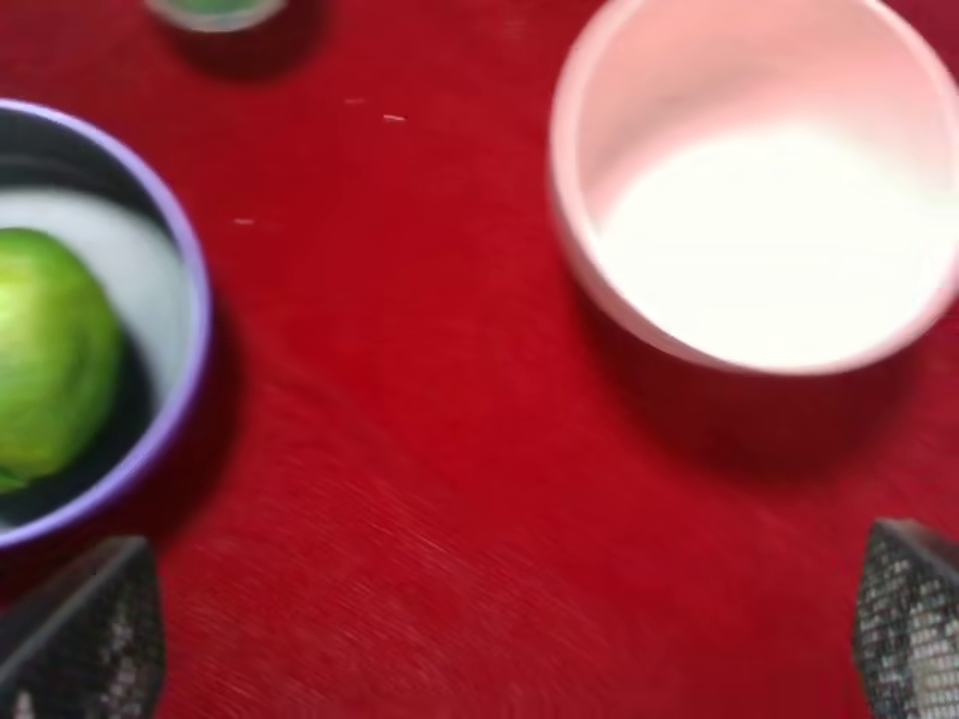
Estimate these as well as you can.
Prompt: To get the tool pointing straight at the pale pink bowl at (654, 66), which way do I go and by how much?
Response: 6.9 cm right, 4.3 cm up

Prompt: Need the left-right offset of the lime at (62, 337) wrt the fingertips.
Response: 11.9 cm left

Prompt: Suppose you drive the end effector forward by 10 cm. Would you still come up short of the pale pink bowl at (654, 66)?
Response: yes

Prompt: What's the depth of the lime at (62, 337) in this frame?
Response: 26.6 cm

